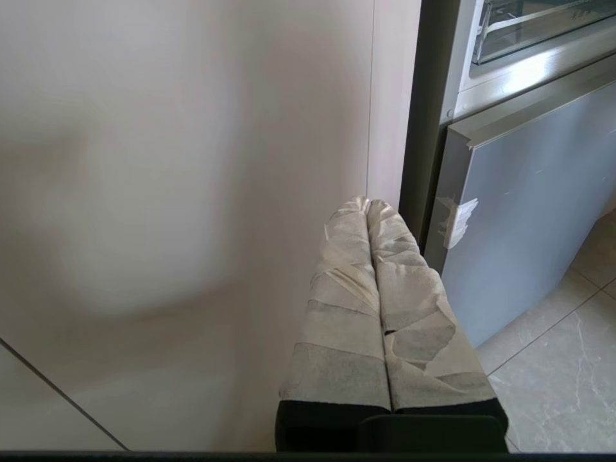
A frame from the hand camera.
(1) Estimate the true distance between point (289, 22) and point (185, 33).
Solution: ~0.096 m
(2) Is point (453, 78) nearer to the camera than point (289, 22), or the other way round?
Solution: point (289, 22)
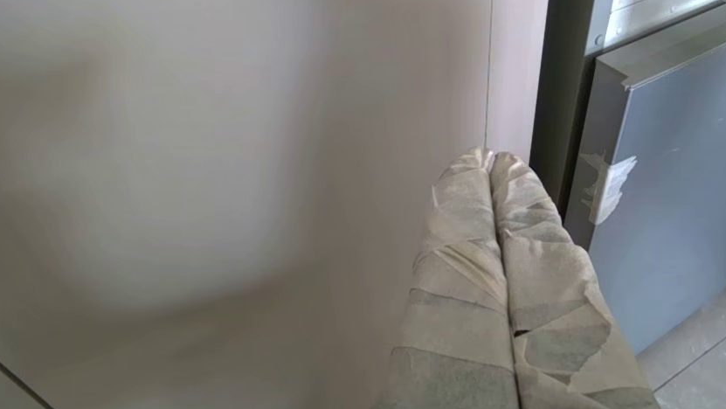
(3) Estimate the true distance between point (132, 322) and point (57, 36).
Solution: ~0.247 m
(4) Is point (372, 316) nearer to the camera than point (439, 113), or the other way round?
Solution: point (439, 113)
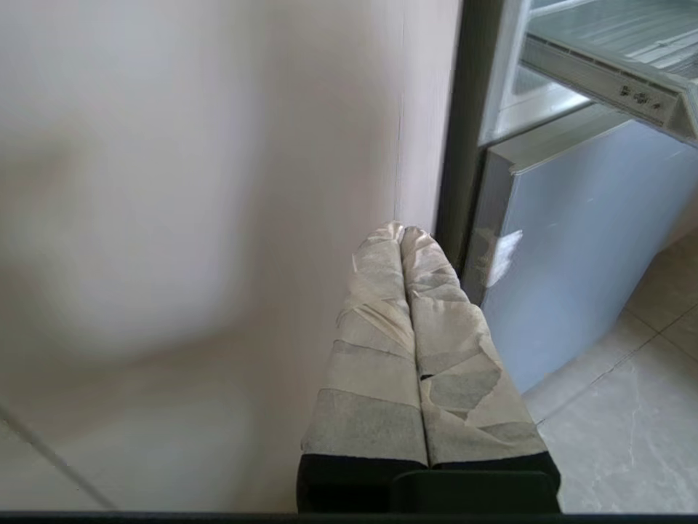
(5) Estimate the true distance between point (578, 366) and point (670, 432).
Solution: ~0.246 m
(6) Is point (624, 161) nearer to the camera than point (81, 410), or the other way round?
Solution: point (81, 410)
